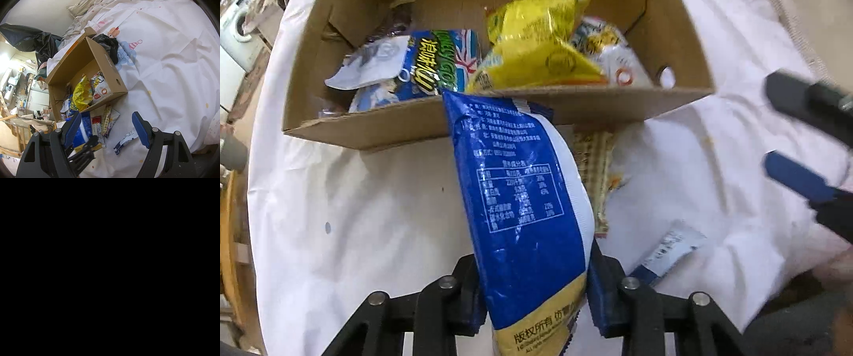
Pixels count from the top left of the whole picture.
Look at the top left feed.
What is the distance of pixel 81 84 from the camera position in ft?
0.747

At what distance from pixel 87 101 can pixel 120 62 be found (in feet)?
0.545

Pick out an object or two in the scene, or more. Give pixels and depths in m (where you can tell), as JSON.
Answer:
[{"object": "checked wafer pack", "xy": [106, 120], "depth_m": 0.220}, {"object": "black garment", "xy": [110, 45], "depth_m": 0.290}, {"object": "white printed sheet", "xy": [172, 68], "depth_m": 0.153}, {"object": "box", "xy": [110, 64], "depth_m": 0.230}, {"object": "dark plastic bag", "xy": [34, 39]}, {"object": "small blue-white sachet", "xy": [125, 139], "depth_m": 0.171}]

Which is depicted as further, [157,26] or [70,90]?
[70,90]

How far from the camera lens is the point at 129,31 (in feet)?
0.856

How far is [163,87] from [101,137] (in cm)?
21.9

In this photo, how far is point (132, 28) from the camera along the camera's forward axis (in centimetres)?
24.8

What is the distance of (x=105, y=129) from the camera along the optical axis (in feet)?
0.695

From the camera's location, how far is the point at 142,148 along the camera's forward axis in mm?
152

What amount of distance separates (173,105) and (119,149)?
0.165m

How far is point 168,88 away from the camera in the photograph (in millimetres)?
152

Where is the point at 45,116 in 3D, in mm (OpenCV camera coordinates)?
(-1680, 709, 1802)

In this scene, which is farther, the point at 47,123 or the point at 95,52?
the point at 47,123

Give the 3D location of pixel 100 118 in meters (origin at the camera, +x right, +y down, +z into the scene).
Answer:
(-0.018, 0.085, 0.252)

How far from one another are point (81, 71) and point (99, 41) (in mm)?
146

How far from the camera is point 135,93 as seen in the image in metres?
0.209

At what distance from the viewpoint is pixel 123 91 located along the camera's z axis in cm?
20.6
